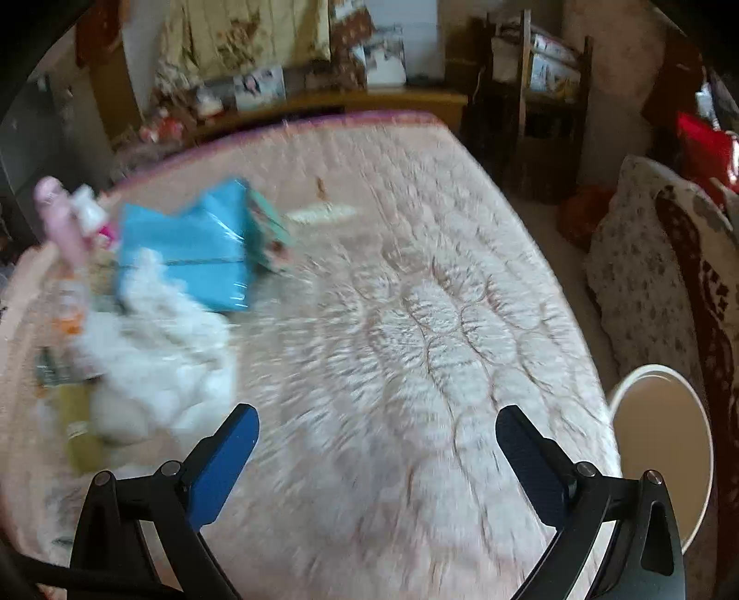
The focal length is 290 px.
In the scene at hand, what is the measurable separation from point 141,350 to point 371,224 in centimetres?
20.1

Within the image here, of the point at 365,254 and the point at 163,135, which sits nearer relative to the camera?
the point at 365,254

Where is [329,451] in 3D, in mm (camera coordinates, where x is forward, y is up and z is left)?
(130, -61, 21)

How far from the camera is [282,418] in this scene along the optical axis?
0.140 meters

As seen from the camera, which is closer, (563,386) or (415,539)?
(415,539)

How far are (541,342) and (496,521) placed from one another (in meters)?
0.110

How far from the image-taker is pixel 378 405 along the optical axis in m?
0.143

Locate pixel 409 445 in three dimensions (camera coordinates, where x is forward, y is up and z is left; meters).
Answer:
(0.130, -0.058, -0.018)

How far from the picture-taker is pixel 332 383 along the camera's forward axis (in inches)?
5.97

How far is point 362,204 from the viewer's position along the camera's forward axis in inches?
9.95

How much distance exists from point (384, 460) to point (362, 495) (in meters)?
0.020

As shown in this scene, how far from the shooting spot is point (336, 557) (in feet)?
0.323

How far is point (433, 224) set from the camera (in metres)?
0.229

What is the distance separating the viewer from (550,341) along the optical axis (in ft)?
0.517

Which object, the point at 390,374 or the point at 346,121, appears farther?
the point at 346,121

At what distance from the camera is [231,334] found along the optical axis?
17.3 centimetres

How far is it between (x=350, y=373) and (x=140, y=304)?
5.43 inches

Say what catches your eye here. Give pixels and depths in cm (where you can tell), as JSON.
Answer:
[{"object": "blue packet", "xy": [190, 249], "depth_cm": 15.1}, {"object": "white bin", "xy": [665, 462]}]
